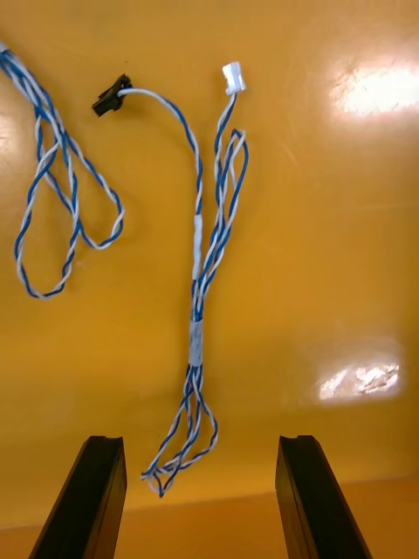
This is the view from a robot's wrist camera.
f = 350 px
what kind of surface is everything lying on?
a shiny yellow-orange surface

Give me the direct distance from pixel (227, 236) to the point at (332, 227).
3.9 centimetres

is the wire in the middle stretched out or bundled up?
it's folded back on itself and bundled together around the middle.

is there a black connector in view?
yes, there is

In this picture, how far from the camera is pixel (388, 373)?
14.7 centimetres

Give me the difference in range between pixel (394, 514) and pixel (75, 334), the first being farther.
2.2 centimetres

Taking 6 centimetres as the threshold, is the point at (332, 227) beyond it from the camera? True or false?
true

